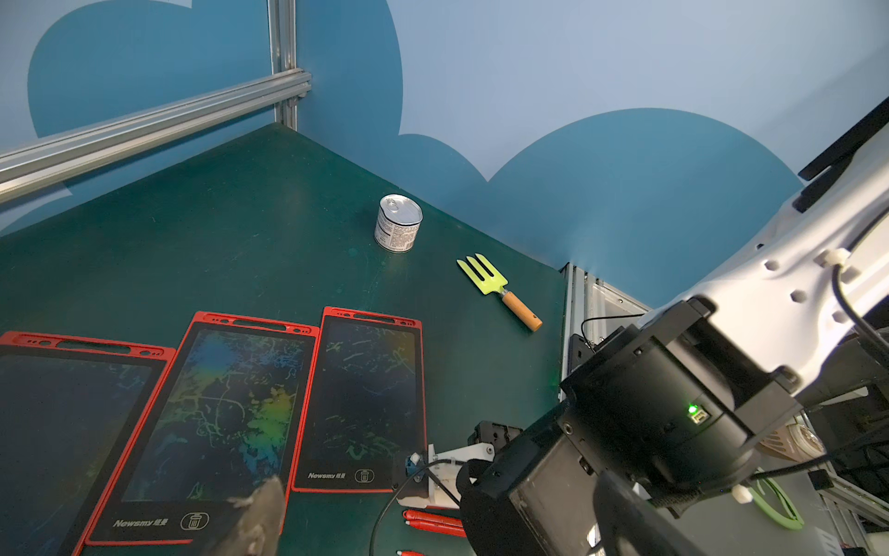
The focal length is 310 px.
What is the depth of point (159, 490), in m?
0.274
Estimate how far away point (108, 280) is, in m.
0.364
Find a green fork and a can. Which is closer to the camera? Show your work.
Green fork: at (486, 276), depth ≈ 57.7 cm
Can: at (399, 217), depth ≈ 51.2 cm
Depths: 51.2 < 57.7
Closer to the camera: can
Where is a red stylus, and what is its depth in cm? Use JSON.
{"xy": [418, 524], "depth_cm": 32.1}
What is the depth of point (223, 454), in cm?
30.4
